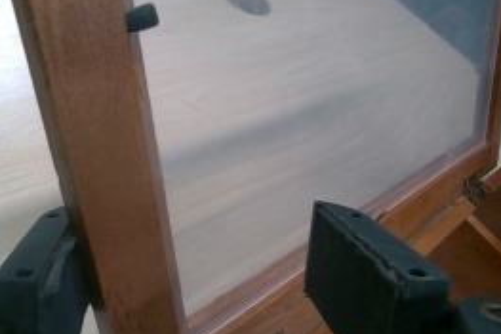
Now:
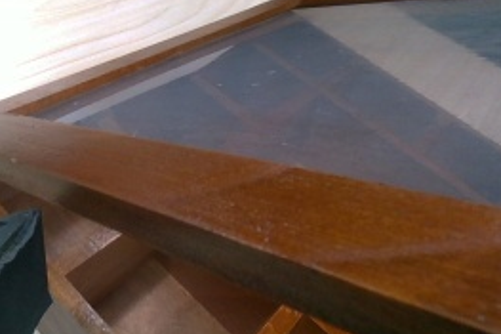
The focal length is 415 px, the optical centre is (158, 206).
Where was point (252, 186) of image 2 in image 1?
moved
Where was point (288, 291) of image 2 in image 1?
on the gripper
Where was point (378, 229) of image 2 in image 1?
on the gripper
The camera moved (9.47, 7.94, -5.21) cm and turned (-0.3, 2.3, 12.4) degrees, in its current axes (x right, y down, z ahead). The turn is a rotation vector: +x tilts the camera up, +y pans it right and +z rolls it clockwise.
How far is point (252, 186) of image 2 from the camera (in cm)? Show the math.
Same point in image 1: it moved, so can't triangulate
Estimated depth ≈ 7.3 cm
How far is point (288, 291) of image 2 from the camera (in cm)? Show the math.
Same point in image 1: it moves with the camera, so can't triangulate
Estimated depth ≈ 5.8 cm
